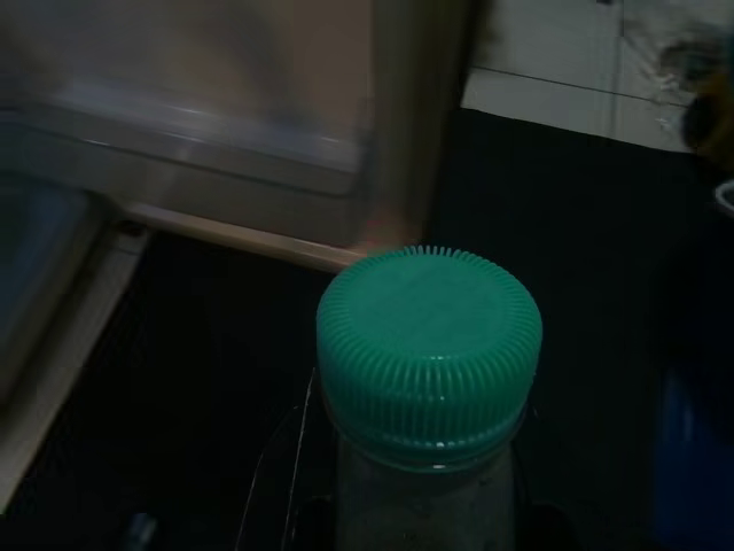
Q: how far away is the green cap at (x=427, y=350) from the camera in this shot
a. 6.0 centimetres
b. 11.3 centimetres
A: a
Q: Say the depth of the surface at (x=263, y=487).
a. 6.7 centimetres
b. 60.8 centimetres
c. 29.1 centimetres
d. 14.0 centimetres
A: a
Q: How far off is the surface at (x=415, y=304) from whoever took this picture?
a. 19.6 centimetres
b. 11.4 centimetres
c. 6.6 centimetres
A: c
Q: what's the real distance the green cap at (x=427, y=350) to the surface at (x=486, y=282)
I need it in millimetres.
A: 20 millimetres
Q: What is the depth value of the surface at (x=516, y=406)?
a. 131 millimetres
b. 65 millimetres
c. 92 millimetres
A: b
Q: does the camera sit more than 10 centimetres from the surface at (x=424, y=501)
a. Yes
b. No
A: b
